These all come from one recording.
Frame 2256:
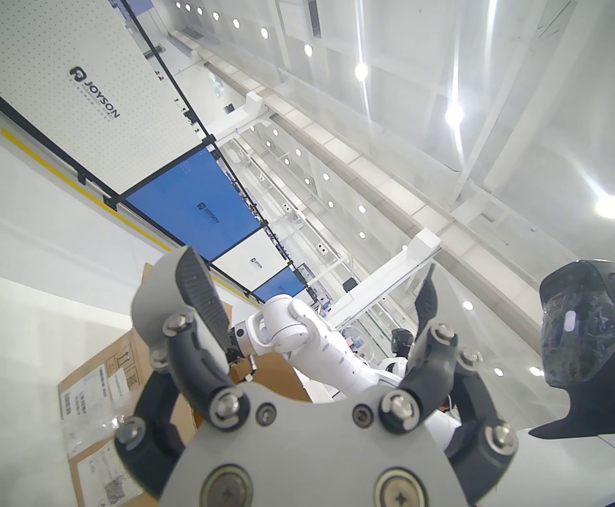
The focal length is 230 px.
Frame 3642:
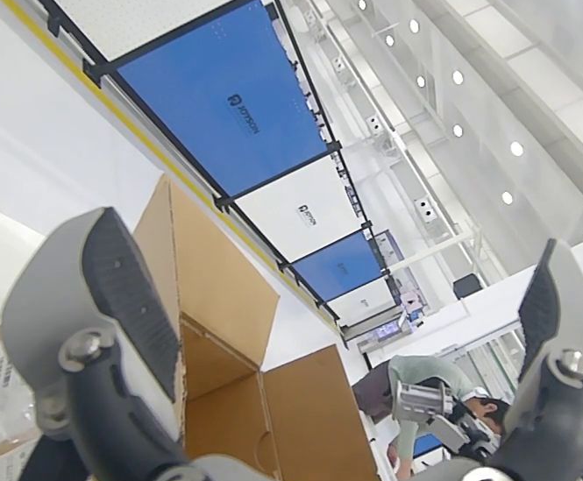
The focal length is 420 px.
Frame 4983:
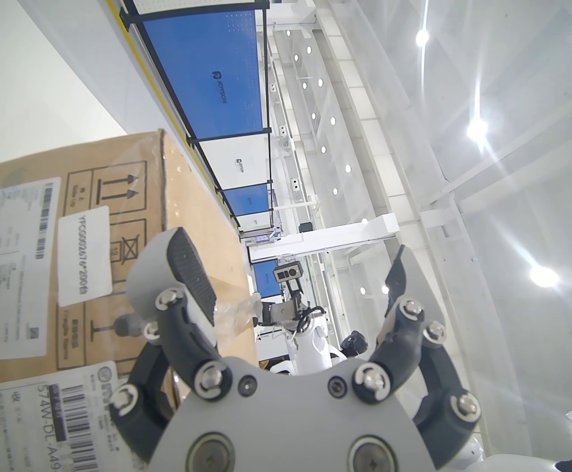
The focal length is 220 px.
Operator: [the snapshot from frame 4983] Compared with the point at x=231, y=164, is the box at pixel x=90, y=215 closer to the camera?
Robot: yes
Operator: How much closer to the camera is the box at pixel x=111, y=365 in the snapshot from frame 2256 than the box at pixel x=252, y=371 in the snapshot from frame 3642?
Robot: 0.30 m
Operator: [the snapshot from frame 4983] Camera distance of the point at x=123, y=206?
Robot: 0.12 m
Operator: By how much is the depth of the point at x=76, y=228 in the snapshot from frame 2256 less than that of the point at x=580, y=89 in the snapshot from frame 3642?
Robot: 3.61 m
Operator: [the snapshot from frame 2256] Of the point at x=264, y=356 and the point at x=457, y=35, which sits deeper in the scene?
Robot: the point at x=457, y=35
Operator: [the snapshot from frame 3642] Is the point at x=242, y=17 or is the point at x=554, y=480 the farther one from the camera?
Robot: the point at x=242, y=17
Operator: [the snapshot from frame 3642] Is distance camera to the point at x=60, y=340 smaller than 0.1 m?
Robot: yes
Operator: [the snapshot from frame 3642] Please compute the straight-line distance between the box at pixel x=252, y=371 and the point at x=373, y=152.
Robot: 7.15 m
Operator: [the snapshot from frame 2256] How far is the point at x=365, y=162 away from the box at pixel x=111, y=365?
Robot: 6.83 m
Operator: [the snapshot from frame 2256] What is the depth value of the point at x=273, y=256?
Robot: 3.85 m
